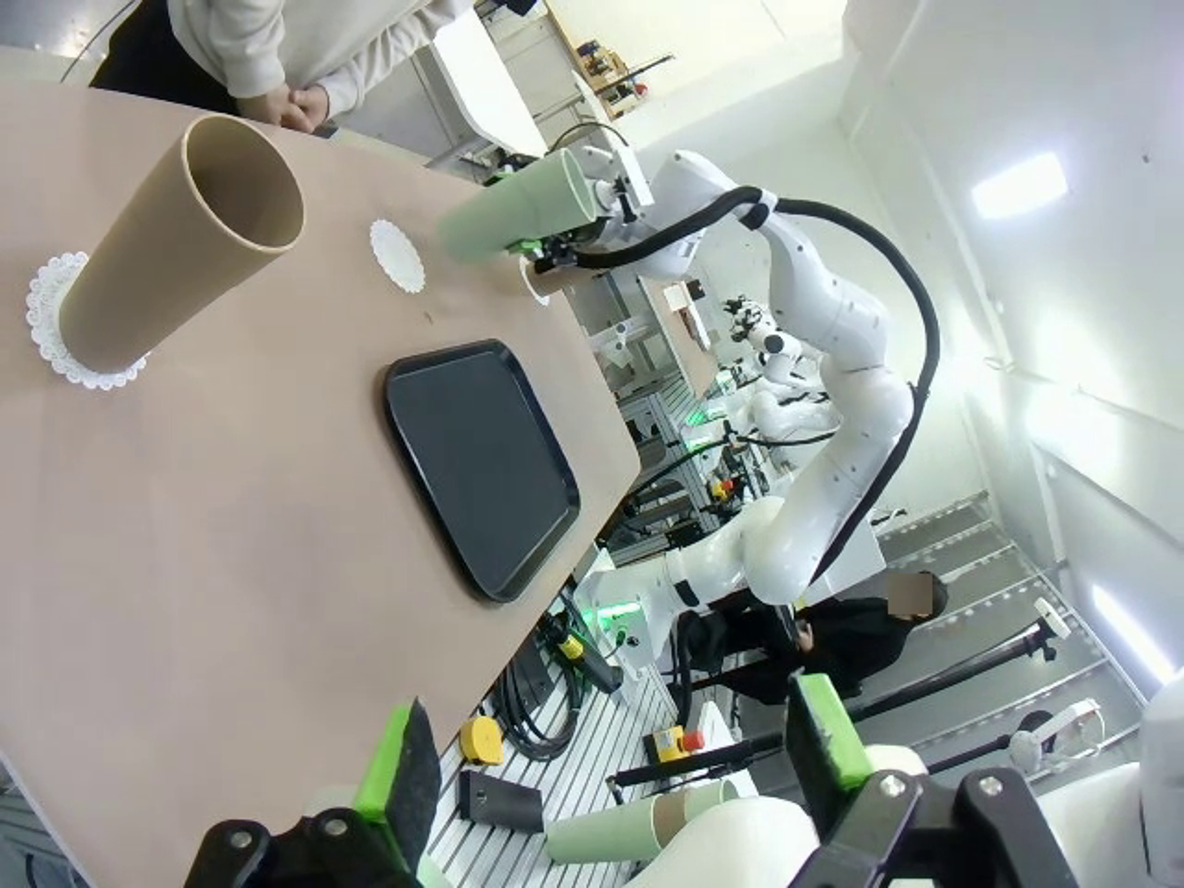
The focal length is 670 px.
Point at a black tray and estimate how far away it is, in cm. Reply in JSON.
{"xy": [474, 435], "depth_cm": 73.6}
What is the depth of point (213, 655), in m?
0.340
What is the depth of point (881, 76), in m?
3.597
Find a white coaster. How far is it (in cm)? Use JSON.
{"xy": [396, 254], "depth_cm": 72.7}
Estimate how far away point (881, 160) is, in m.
4.329
